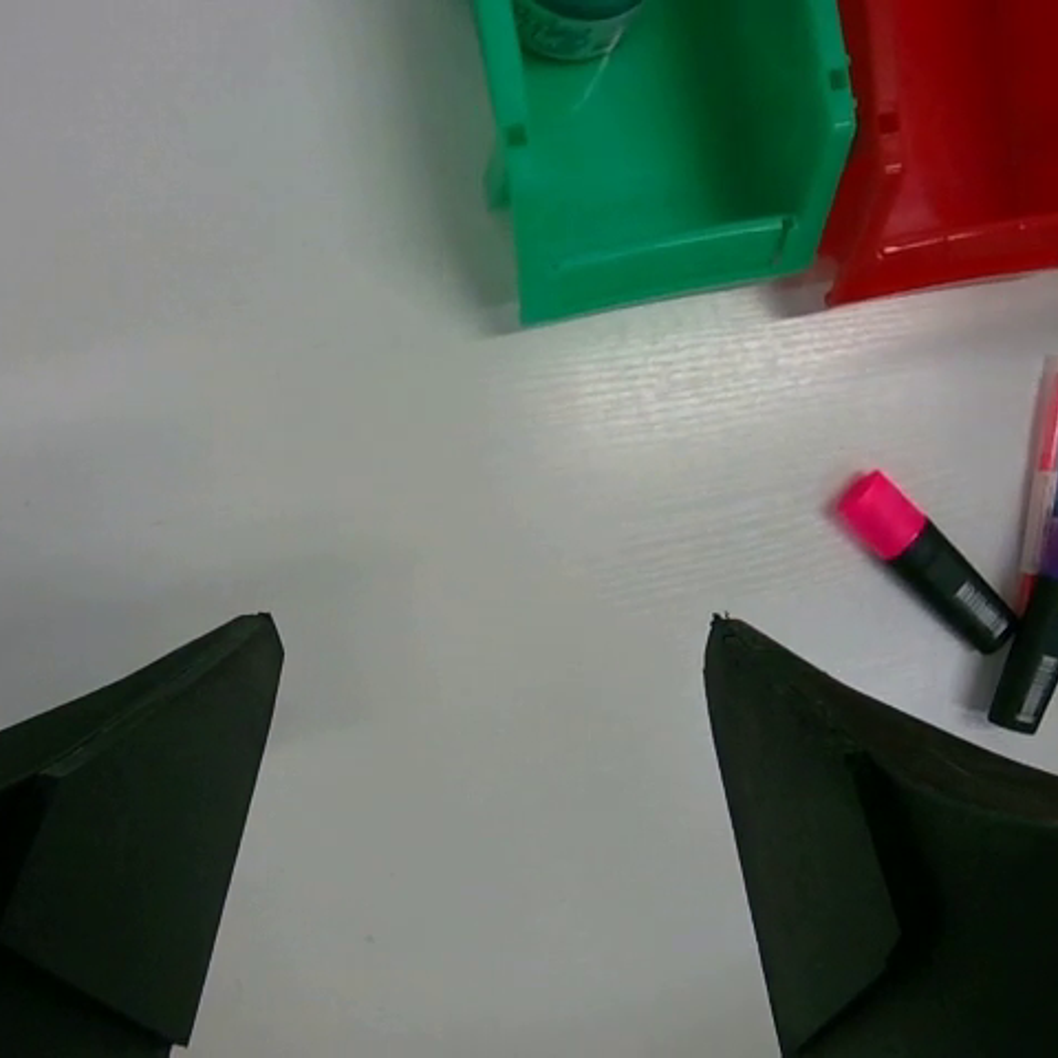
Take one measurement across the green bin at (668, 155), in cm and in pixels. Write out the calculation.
True size: about 12.7 cm
Edge pixels: (490, 164), (850, 137)
Size in the image = sqrt((850 - 490)^2 + (164 - 137)^2) = 361 px
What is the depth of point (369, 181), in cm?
35.1
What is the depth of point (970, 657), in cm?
40.9
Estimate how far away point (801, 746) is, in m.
0.099
